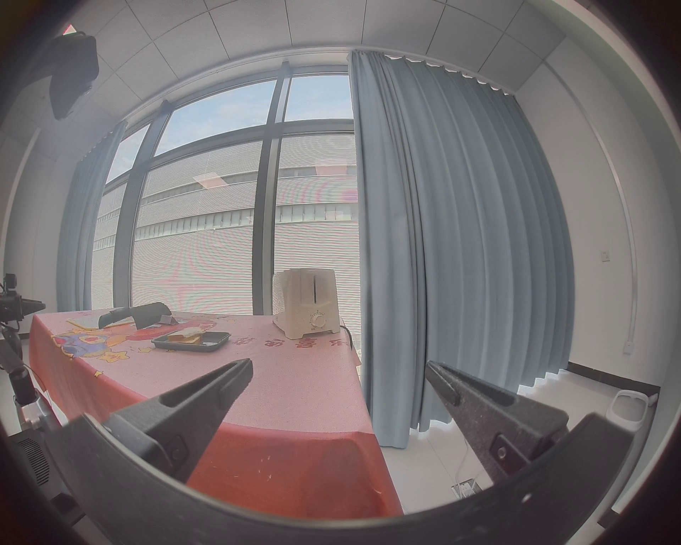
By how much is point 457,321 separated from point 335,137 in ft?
4.568

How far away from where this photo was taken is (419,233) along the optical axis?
0.889 meters

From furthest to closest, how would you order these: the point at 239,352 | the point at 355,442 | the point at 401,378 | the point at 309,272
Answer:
the point at 401,378
the point at 309,272
the point at 239,352
the point at 355,442

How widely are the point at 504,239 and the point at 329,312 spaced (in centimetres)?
118.5

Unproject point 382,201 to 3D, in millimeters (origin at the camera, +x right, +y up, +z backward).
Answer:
(208, 339, -838)

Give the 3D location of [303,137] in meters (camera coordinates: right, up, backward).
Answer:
(-0.248, 0.950, -1.104)

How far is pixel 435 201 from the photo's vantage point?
905 millimetres

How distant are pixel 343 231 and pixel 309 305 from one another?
71.8 cm

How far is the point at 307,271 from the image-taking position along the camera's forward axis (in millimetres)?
431

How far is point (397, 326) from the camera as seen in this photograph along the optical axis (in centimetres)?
81.1

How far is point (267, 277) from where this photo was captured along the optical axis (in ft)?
3.347

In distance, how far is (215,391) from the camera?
0.063 m

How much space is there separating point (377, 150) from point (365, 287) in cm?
71.2

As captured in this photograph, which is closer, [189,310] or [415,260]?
[415,260]

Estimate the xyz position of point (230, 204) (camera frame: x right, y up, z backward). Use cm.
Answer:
(-72.6, 45.4, -108.6)

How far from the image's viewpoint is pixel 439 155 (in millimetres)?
918

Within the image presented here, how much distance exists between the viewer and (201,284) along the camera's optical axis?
1.062 meters

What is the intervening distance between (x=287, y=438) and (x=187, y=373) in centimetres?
19.3

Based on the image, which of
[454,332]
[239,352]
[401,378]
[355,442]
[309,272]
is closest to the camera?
[355,442]

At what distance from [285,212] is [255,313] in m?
0.628

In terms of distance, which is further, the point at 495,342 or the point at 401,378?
the point at 495,342

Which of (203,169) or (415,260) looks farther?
(203,169)

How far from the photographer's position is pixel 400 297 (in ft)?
2.655
